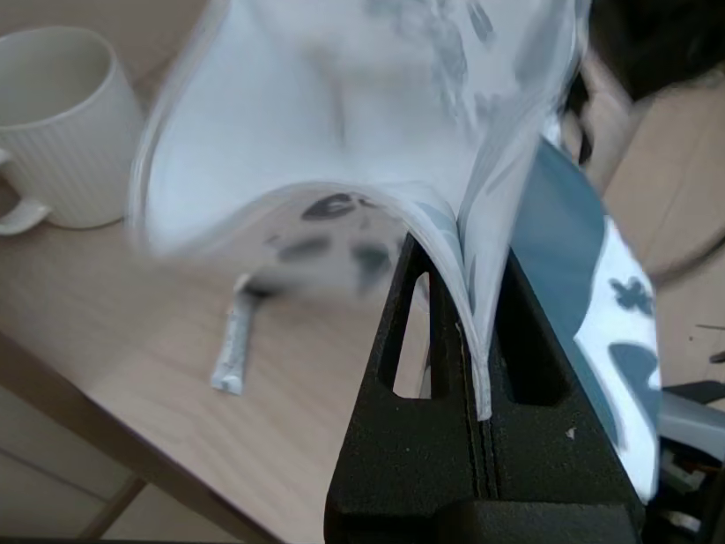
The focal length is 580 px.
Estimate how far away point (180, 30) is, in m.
0.49
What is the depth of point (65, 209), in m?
0.36
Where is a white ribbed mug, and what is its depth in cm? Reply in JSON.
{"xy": [47, 130], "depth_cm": 32.1}
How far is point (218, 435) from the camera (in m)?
0.31
